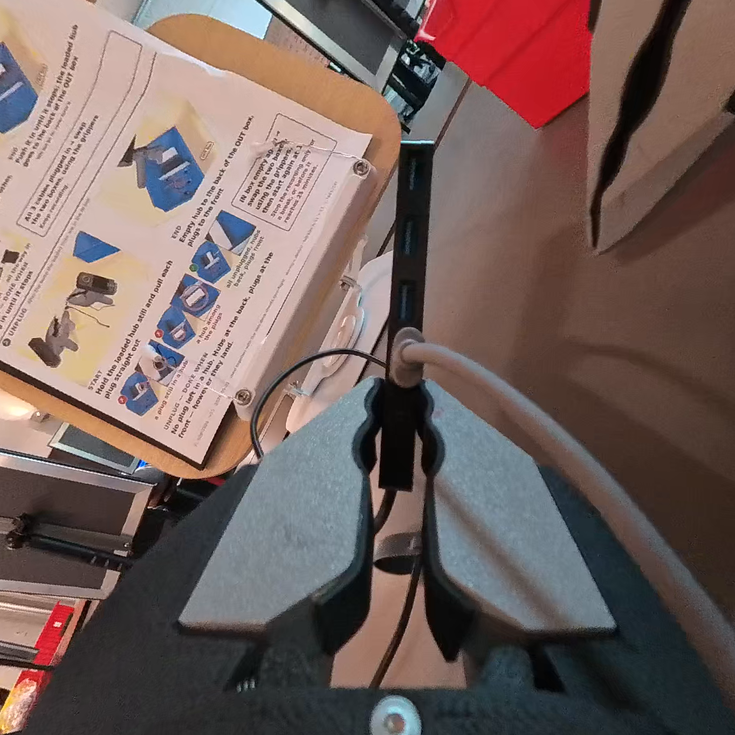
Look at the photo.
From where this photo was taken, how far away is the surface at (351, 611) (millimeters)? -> 69 millimeters
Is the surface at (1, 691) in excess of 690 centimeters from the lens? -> No
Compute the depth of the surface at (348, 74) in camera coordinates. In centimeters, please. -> 83.7 centimeters
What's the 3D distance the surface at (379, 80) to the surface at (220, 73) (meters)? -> 0.552 meters
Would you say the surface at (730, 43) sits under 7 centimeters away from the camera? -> No
